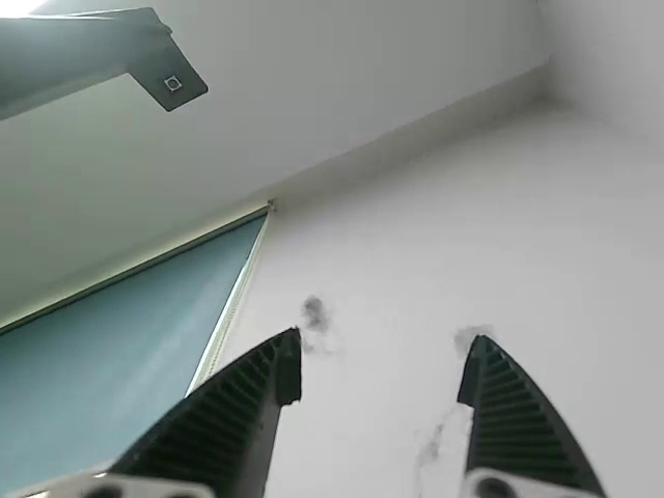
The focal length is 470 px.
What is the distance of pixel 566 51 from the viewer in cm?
116.4

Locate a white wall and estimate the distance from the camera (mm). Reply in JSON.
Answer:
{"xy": [467, 208], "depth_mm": 1089}

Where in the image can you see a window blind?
(94, 385)

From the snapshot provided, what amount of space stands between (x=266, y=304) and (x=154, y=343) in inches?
17.47

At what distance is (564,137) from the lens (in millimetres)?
1145

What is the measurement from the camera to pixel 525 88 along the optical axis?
54.51 inches

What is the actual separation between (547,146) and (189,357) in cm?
105.2

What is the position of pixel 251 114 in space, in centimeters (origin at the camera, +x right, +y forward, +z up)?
(-26.4, 136.8, 39.4)

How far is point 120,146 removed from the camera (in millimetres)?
1407

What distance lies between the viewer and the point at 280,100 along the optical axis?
1.344 meters

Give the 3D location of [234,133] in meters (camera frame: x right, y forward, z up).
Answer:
(-0.323, 1.412, 0.350)

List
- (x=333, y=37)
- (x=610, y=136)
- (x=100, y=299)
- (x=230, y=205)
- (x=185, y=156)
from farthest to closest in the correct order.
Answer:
(x=100, y=299)
(x=230, y=205)
(x=185, y=156)
(x=333, y=37)
(x=610, y=136)

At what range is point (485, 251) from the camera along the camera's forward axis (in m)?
0.941

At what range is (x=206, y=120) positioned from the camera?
54.00 inches

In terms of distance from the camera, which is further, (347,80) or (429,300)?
(347,80)

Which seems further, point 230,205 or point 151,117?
point 230,205

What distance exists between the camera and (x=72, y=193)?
1.517m

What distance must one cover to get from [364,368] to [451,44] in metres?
0.917

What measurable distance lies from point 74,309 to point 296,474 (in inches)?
58.63
